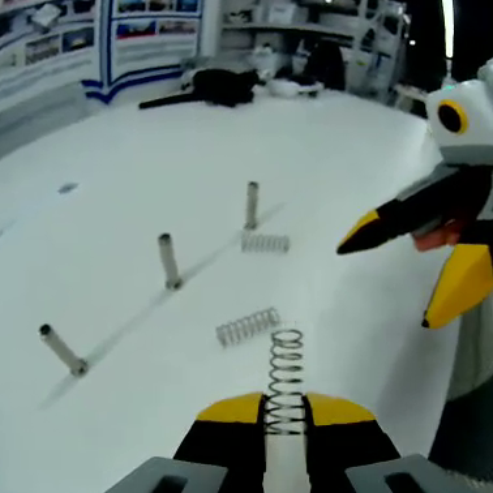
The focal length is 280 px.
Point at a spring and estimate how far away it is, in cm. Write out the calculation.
Pixel: (261, 322)
Edges: (217, 339), (279, 316)
Apparent span = √((279 − 217)² + (339 − 316)²) = 66 px
Actual span ≈ 5.6 cm
Distance = focal length × actual span / apparent span = 280 × 5.6 / 66 = 23.8 cm
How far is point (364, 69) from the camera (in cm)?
214.1
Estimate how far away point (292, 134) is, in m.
0.611
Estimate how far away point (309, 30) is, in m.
1.699
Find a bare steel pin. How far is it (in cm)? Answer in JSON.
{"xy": [48, 335], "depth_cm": 13.2}
